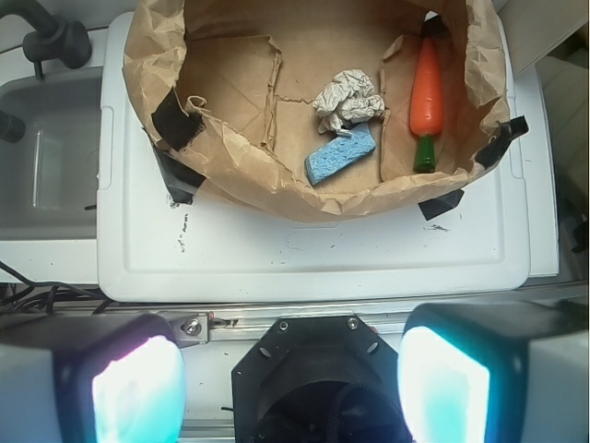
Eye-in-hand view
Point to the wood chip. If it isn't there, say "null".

null

